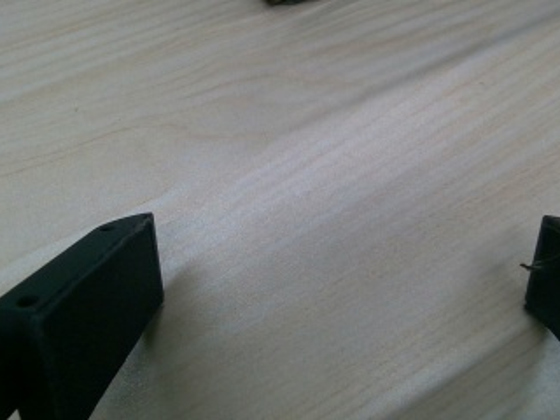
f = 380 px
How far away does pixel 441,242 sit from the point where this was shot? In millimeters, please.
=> 104 millimeters
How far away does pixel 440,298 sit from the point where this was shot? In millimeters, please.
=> 97 millimeters
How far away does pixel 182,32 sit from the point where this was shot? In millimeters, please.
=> 148 millimeters
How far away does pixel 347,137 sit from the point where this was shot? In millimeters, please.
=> 121 millimeters
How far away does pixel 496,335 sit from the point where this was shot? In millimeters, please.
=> 92 millimeters
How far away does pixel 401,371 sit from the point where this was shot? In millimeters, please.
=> 91 millimeters
